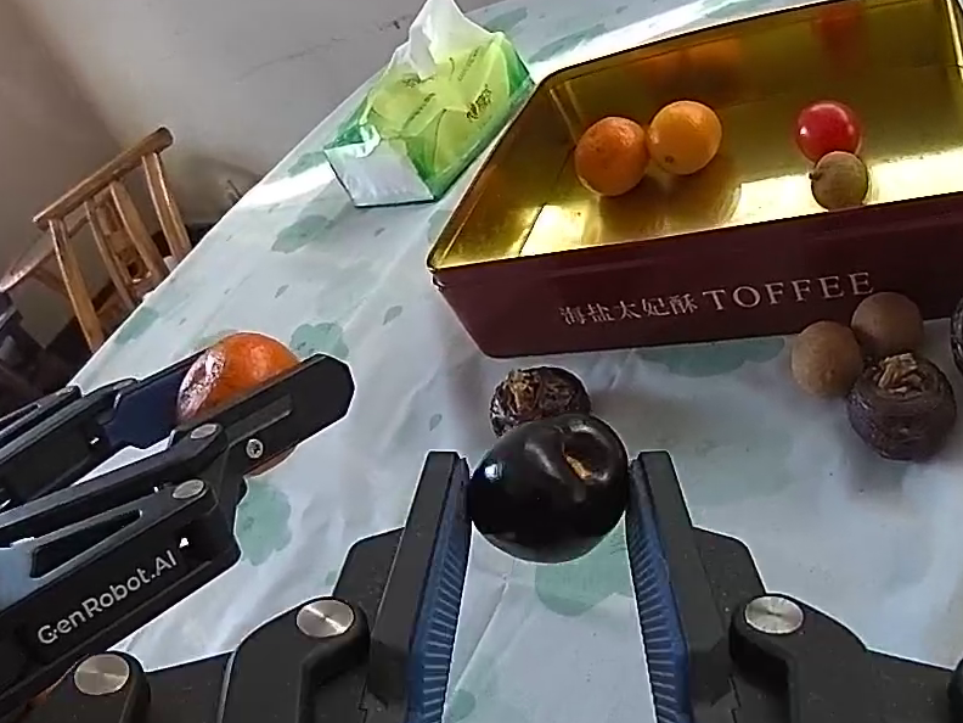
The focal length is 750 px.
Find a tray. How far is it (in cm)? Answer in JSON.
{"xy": [731, 250], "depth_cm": 24.7}
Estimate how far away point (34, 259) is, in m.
1.71
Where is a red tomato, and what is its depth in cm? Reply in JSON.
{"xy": [826, 128], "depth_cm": 31.0}
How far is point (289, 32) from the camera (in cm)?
134.5
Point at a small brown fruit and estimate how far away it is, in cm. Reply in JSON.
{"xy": [826, 359], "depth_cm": 22.5}
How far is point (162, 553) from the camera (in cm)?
12.4
